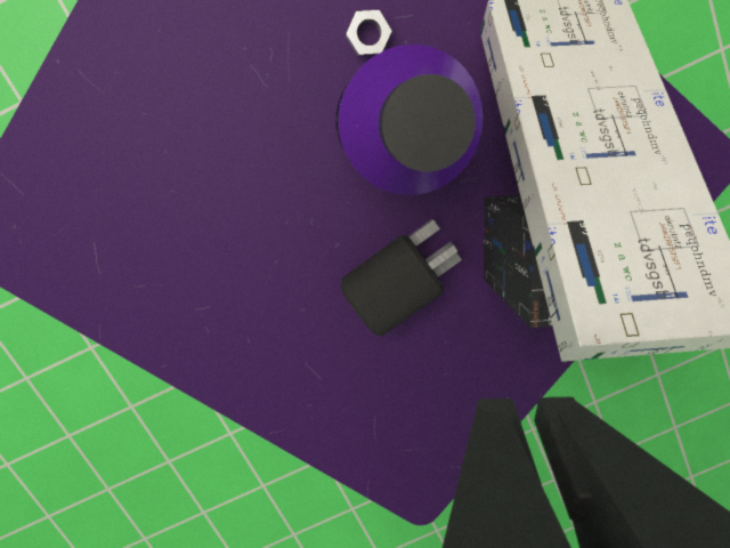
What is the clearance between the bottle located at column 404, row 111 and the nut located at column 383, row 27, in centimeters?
roughly 0.5 centimeters
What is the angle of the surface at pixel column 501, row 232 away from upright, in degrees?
roughly 0°
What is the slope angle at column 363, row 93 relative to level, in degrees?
roughly 58°
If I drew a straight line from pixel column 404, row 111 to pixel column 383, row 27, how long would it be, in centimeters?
roughly 11.6 centimeters
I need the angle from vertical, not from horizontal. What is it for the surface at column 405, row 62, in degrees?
roughly 32°
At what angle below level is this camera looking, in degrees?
roughly 73°
